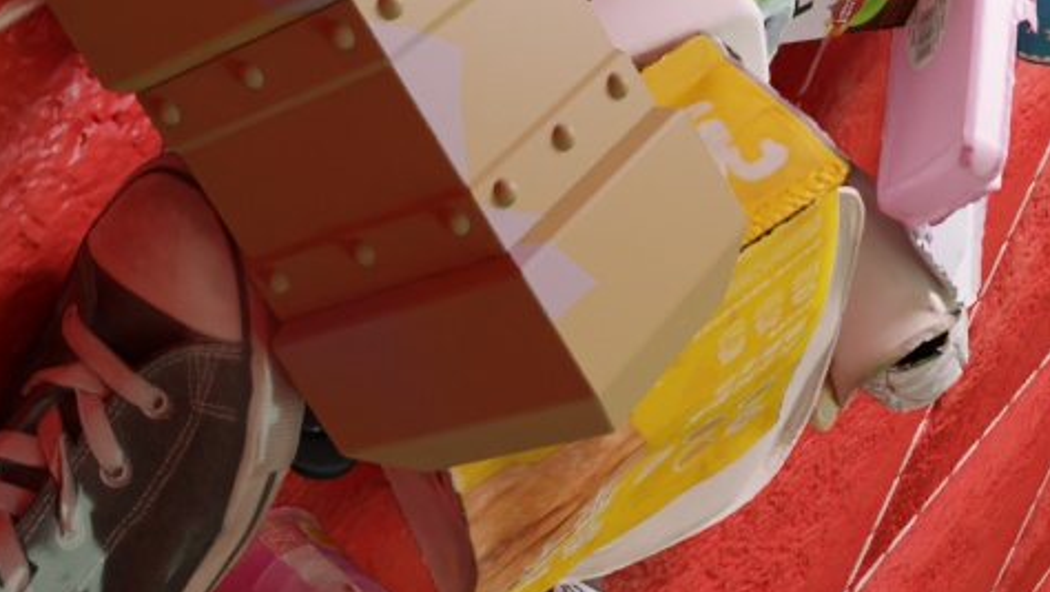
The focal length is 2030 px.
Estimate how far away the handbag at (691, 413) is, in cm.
86.2
